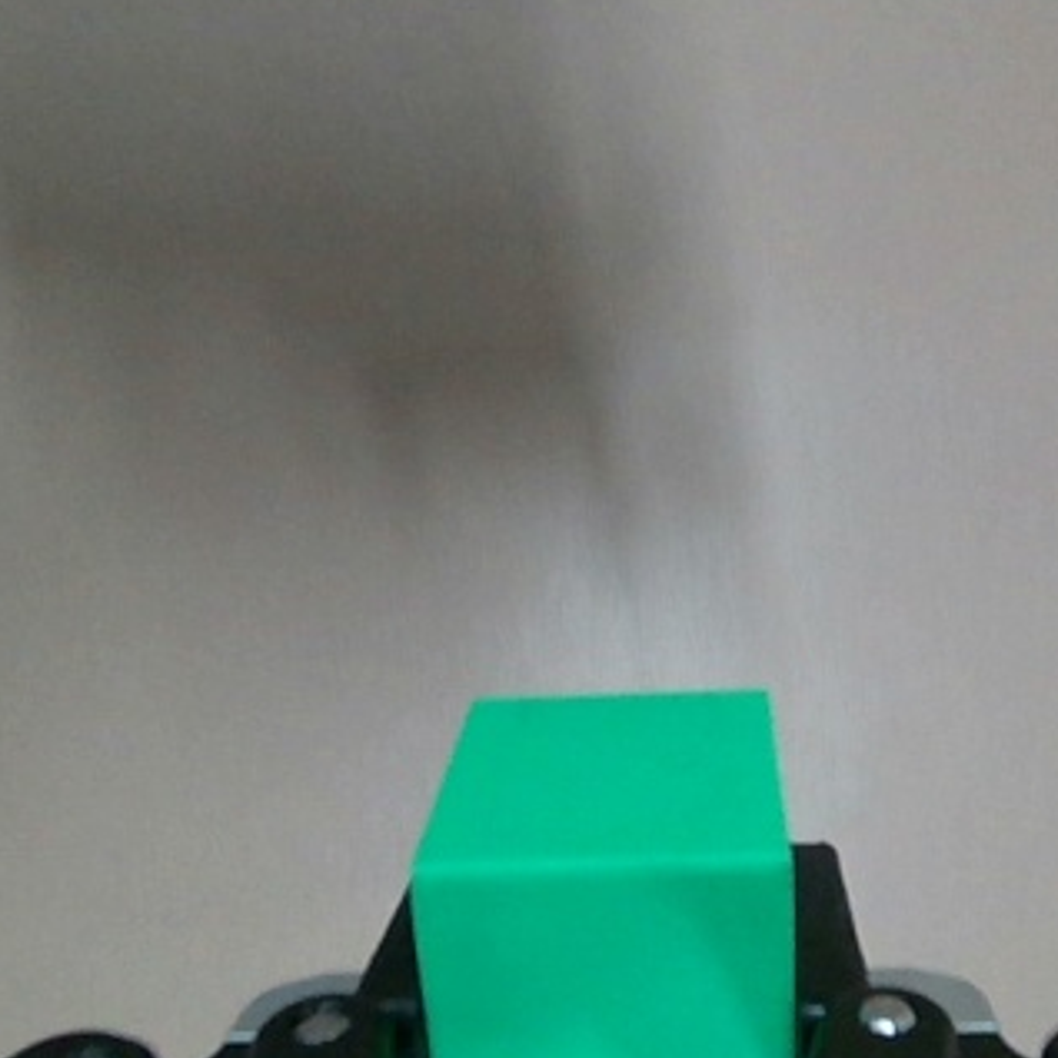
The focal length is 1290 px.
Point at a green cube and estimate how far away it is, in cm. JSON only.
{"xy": [600, 870], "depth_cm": 12.0}
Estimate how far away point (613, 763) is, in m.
0.139
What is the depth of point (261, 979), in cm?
27.6
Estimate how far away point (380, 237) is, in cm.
26.6
